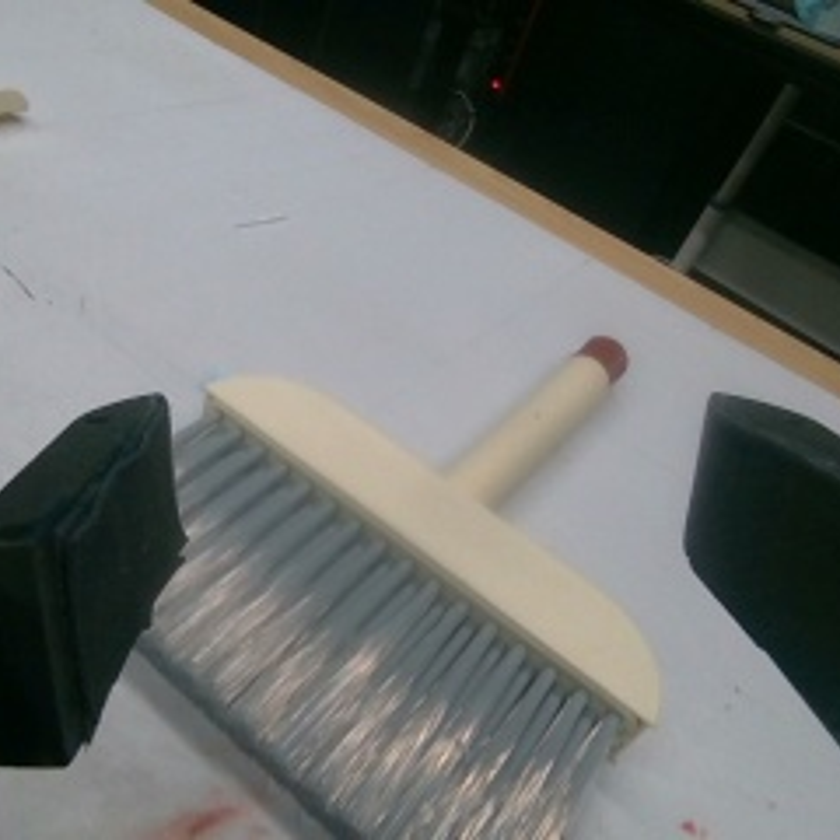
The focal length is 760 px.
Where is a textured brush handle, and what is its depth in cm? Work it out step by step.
Location: (558, 407)
Endpoints: (523, 402), (562, 441)
Size in the image = √((562 − 523)² + (441 − 402)²) = 55 px
True size ≈ 2.1 cm
Depth = focal length × true size ÷ size in the image = 760 × 2.1 ÷ 55 = 29.0 cm
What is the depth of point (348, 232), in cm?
39.0
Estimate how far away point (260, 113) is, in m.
0.475
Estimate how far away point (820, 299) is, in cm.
152.1
